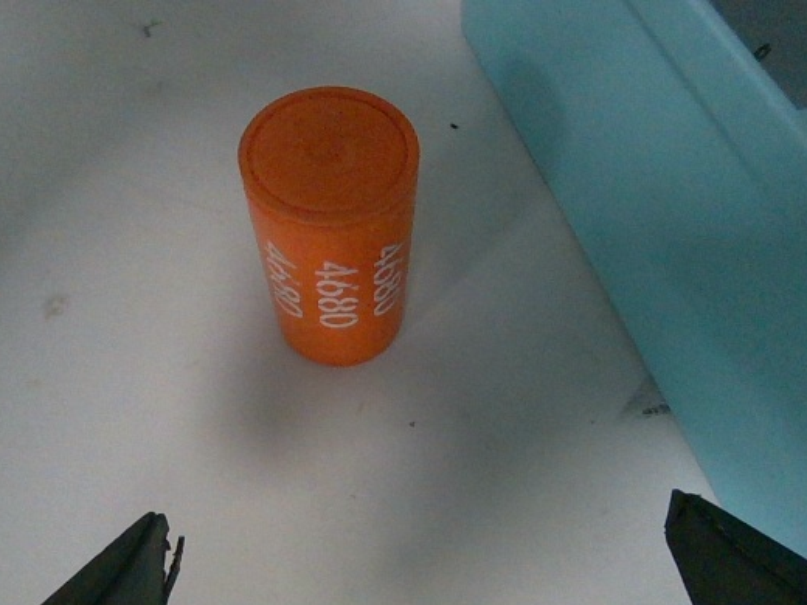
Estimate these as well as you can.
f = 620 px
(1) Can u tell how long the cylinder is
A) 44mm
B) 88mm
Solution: B) 88mm
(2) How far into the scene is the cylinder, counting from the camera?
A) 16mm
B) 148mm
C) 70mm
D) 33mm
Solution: B) 148mm
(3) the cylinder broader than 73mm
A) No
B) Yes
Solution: A) No
